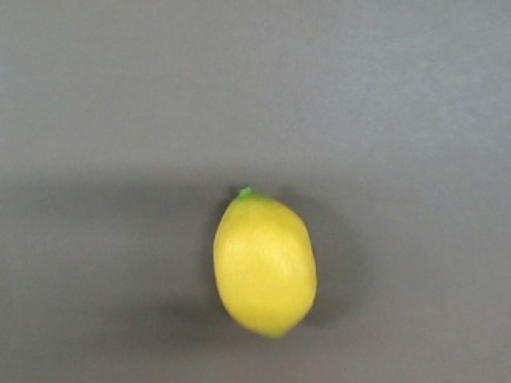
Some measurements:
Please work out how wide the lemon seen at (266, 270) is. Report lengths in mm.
About 66 mm across.
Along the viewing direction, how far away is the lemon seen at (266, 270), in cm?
It's 33.4 cm away.
